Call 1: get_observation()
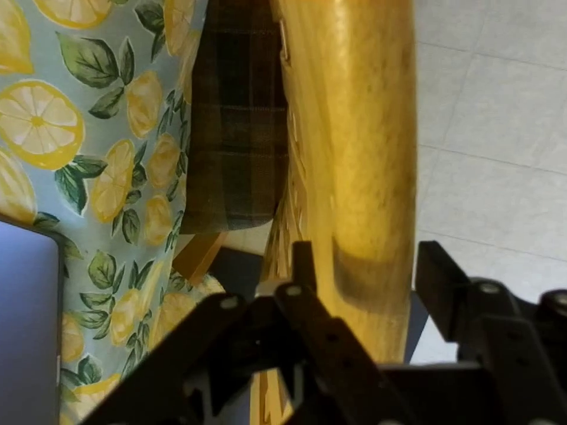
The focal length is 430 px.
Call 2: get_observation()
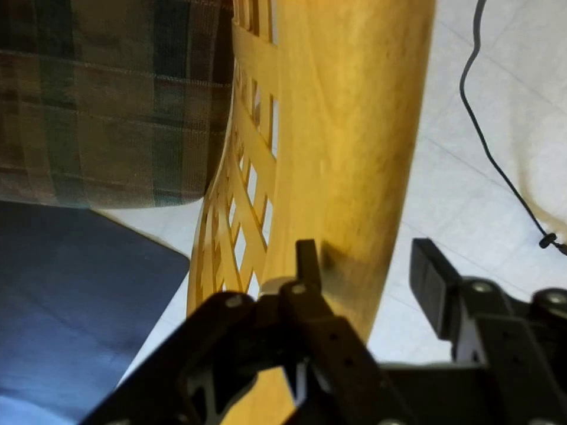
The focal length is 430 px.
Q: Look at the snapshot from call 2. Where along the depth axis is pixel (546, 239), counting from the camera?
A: 1.290 m
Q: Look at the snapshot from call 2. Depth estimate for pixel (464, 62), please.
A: 1.064 m
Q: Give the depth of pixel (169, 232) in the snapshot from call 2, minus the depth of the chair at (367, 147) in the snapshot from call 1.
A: 1.196 m
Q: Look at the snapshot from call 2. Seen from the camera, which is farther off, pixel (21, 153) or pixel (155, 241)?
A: pixel (155, 241)
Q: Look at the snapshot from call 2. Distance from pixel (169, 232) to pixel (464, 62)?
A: 0.945 m
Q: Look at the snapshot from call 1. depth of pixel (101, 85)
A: 0.366 m
